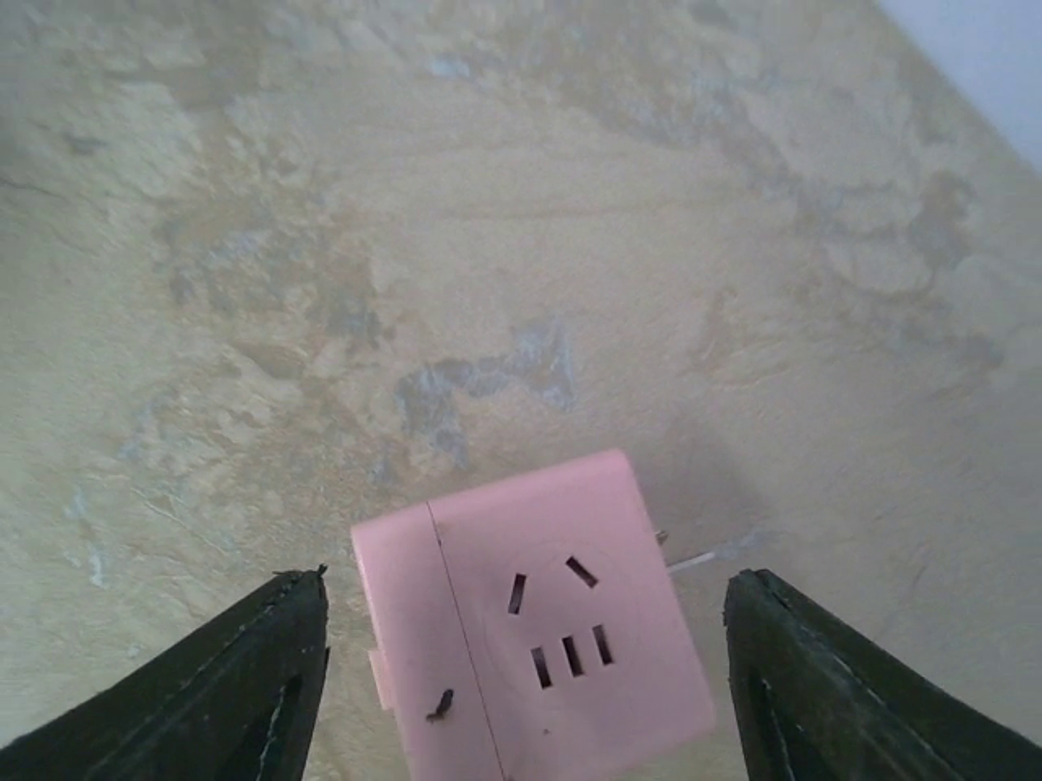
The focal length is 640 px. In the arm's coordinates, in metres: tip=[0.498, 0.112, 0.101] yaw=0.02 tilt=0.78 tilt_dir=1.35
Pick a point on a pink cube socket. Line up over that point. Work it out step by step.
Pink cube socket: pixel (533, 658)
Spot straight below the gripper: (493, 603)
Offset right in the image ~ 0.008 m
Offset up in the image ~ -0.010 m
Image right, in the arm's axes = (cos(yaw), sin(yaw)) = (cos(0.02), sin(0.02)) = (1.000, 0.020)
Image up, in the arm's axes = (-sin(yaw), cos(yaw)) = (-0.020, 1.000)
Move = offset right * image right + offset up * image up = 0.008 * (1.000, 0.020) + (-0.010) * (-0.020, 1.000) = (0.008, -0.010) m
Goal = tip + move = (0.498, 0.112) + (0.008, -0.010) = (0.506, 0.102) m
Distance to move = sqrt(0.008**2 + (-0.010)**2) = 0.013 m
Lined up already (within 0.02 m)? 0.013 < 0.02, so yes
